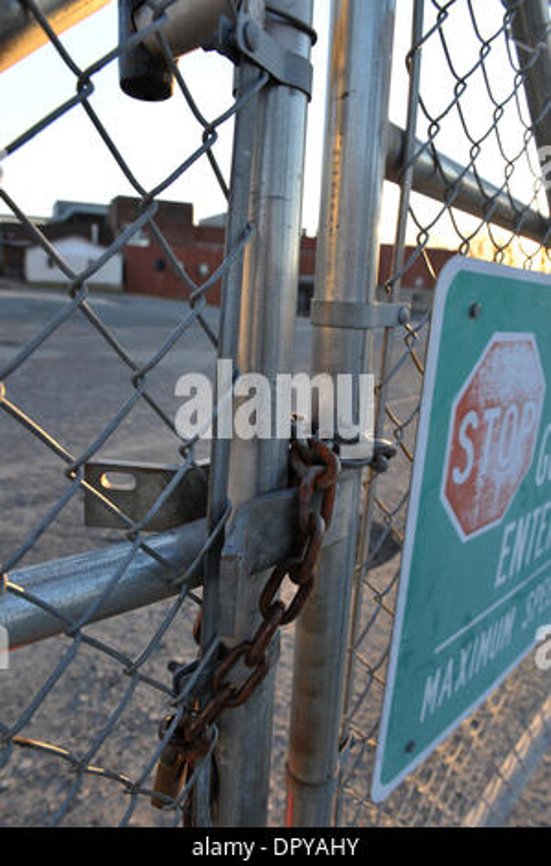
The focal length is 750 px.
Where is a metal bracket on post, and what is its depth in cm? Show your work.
Location: (144, 494)
Opposite edges: (85, 492), (207, 496)
Size in pixels = sqrt((207 - 85)**2 + (496 - 492)**2) = 122 px
True size ~ 10.4 cm
Distance from the camera = focal length * true size / size in pixels = 750 * 10.4 / 122 = 63.9 cm
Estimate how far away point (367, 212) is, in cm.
69.8
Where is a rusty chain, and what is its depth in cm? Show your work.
Location: (273, 618)
Opposite edges: (159, 806), (336, 456)
Size in pixels = sqrt((336 - 159)**2 + (806 - 456)**2) = 392 px
True size ~ 34.3 cm
Distance from the camera = focal length * true size / size in pixels = 750 * 34.3 / 392 = 65.6 cm
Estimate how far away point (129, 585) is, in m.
0.592
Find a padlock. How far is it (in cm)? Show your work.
Location: (168, 776)
Opposite edges: (161, 807), (175, 747)
Size in pixels = sqrt((175 - 161)**2 + (807 - 747)**2) = 62 px
True size ~ 5.6 cm
Distance from the camera = focal length * true size / size in pixels = 750 * 5.6 / 62 = 67.7 cm
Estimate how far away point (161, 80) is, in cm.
63.0
